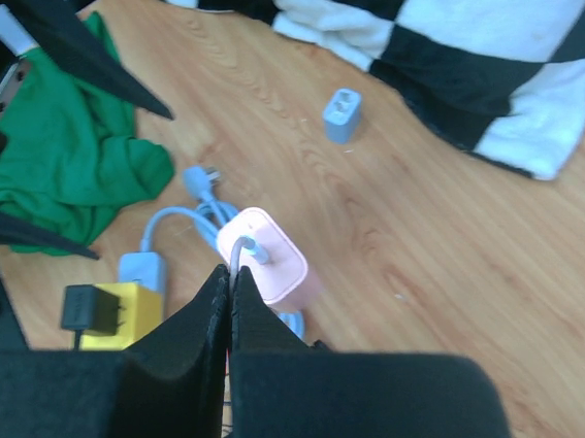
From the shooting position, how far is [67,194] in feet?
1.551

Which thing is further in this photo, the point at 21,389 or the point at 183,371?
the point at 183,371

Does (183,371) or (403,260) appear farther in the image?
(403,260)

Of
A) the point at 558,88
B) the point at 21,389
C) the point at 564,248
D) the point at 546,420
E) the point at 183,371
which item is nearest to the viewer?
the point at 21,389

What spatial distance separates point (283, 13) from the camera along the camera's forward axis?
527 mm

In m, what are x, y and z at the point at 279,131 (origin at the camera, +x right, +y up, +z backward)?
(-0.016, 0.101, -0.511)

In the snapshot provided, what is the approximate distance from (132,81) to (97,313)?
0.198 meters

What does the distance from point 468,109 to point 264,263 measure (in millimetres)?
364

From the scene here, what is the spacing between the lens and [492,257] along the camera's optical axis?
43.9cm

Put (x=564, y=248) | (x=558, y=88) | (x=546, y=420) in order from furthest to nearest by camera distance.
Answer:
1. (x=558, y=88)
2. (x=564, y=248)
3. (x=546, y=420)

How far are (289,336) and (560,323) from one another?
410 mm

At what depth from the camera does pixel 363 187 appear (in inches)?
18.80

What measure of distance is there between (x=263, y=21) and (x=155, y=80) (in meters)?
0.158

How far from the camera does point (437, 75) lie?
0.447 meters

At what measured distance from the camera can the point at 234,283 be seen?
0.413ft

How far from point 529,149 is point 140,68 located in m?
0.463

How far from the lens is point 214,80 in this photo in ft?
1.790

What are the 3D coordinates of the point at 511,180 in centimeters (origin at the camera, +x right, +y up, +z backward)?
(21.6, 3.8, -46.2)

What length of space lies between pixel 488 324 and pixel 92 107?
0.505 m

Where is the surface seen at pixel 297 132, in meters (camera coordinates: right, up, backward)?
(0.005, 0.099, -0.508)

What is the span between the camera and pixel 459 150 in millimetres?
477

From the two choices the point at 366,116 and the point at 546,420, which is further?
the point at 366,116

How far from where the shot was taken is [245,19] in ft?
1.872
